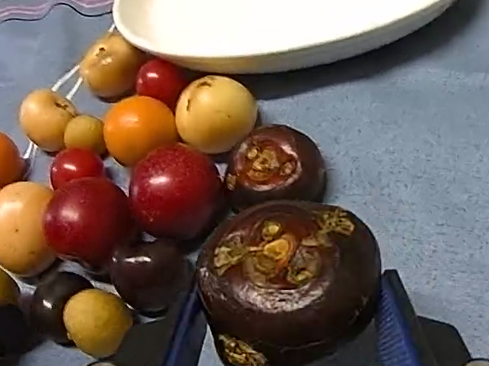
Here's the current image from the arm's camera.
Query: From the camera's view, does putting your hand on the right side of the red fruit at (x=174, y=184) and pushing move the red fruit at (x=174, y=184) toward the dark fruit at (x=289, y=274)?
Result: No
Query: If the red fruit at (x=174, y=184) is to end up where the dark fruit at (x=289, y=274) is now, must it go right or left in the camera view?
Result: Right
